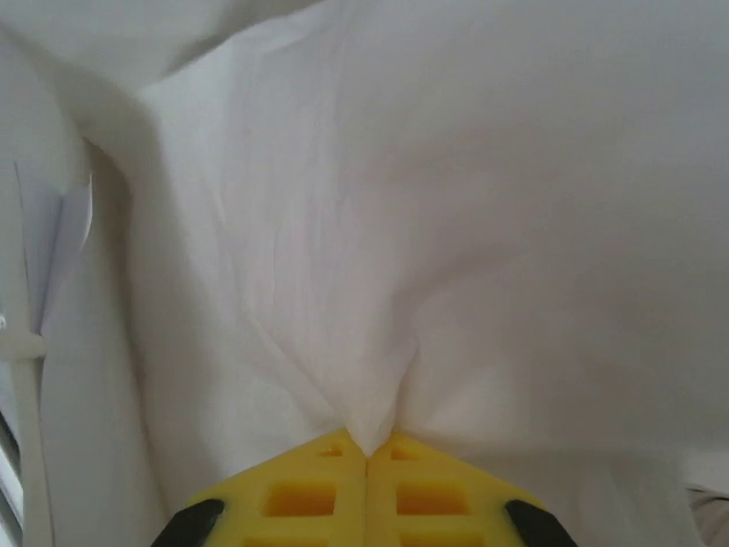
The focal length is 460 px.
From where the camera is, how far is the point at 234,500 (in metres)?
0.063

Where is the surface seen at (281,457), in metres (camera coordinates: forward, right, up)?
(0.076, -0.014, -0.031)

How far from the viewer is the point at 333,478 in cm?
7.0

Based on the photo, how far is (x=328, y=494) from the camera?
0.069 meters

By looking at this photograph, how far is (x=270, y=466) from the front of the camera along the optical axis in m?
0.073

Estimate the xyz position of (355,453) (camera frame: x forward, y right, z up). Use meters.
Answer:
(0.078, -0.002, -0.031)

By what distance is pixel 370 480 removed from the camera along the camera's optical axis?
0.069m

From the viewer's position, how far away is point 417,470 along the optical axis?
0.236ft

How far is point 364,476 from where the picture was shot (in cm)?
7.0

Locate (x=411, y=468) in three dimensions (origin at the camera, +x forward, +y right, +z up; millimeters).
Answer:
(72, 8, -31)

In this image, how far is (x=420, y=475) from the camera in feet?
0.231

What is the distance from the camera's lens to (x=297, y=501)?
7.1 centimetres
